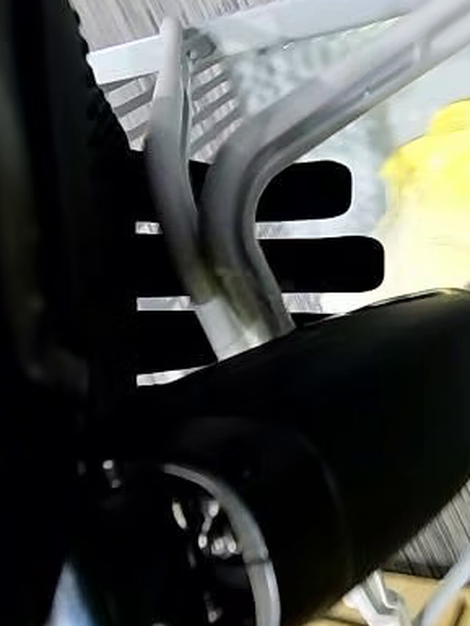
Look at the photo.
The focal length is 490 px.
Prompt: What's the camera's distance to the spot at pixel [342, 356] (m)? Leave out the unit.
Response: 0.07

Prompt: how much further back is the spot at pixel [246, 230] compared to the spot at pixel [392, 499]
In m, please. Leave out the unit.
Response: 0.03

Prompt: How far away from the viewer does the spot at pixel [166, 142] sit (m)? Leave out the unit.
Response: 0.09

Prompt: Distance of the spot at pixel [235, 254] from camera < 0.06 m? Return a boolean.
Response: False

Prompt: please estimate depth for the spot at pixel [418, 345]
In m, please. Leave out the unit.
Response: 0.07

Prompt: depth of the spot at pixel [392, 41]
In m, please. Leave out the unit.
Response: 0.11

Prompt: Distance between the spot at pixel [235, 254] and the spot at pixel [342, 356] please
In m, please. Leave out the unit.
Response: 0.03

